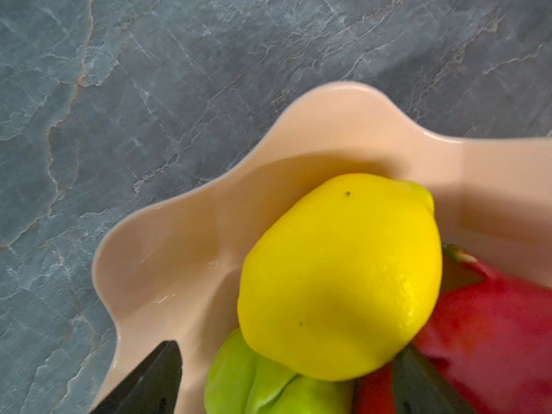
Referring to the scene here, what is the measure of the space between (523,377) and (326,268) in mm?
59

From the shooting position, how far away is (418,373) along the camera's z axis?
0.076 m

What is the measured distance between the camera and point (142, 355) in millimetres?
126

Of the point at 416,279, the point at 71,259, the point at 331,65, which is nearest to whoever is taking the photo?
the point at 416,279

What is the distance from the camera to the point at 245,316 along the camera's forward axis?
0.307 feet

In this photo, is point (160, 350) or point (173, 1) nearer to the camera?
point (160, 350)

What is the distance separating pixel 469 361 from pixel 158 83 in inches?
7.44

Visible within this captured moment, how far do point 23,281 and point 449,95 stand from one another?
28.7cm

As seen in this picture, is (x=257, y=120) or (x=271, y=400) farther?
(x=257, y=120)

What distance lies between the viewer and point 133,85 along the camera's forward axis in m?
0.163

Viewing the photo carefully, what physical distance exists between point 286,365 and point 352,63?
14.8 cm

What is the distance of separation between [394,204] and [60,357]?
0.749ft

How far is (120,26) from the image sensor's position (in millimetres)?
160

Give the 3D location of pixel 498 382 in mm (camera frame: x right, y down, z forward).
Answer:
(63, 46, 74)

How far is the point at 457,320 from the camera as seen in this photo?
90mm

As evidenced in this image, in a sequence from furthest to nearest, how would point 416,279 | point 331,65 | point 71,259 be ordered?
point 71,259 > point 331,65 > point 416,279

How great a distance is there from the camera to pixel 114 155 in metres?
0.168

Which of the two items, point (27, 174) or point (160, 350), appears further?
point (27, 174)

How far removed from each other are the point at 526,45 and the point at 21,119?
30.1 centimetres

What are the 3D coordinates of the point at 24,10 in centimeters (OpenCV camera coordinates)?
(-14.8, -10.8, 16.2)

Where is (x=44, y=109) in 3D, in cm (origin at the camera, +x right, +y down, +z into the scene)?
(-14.1, -5.6, 16.8)

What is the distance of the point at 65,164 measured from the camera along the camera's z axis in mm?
171

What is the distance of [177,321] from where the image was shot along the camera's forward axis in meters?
0.136
